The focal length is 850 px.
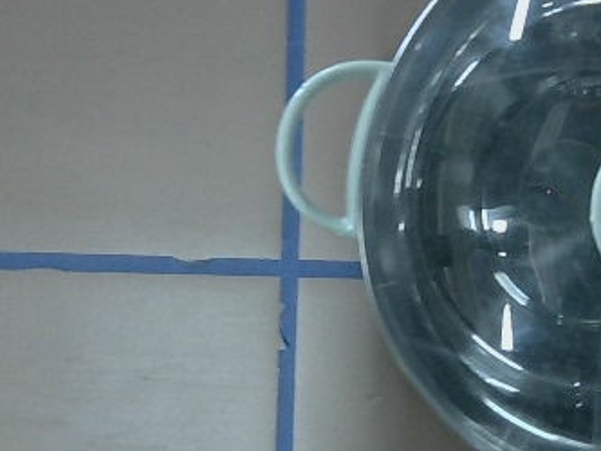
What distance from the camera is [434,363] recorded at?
0.34 metres

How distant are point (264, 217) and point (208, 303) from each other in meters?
0.06

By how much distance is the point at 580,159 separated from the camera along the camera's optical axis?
0.40 m

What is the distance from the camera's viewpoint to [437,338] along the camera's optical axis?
34.5cm

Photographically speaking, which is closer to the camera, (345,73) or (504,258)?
(345,73)

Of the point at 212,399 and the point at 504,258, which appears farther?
the point at 212,399

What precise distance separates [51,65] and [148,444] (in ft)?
0.70

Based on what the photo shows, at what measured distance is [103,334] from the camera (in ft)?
1.60

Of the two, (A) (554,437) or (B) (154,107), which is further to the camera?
(B) (154,107)

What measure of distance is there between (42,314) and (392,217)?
23.7 centimetres

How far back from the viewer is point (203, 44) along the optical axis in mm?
471

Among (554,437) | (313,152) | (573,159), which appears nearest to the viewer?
(554,437)

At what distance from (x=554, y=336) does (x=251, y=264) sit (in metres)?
0.17

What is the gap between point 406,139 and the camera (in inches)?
13.50

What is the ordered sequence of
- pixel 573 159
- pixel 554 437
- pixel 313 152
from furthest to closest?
pixel 313 152 → pixel 573 159 → pixel 554 437

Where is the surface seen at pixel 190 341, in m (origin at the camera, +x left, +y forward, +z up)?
(0.061, 0.484, -0.066)

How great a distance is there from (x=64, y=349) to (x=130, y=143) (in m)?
0.12

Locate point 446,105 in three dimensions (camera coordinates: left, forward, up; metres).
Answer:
(-0.062, 0.361, 0.051)

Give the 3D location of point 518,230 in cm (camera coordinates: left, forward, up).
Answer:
(-10.7, 40.9, -0.2)

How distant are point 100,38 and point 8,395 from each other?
20.4cm

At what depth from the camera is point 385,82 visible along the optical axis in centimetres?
32.9

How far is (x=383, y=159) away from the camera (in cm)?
33.9

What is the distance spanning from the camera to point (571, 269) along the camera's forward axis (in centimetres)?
41.1
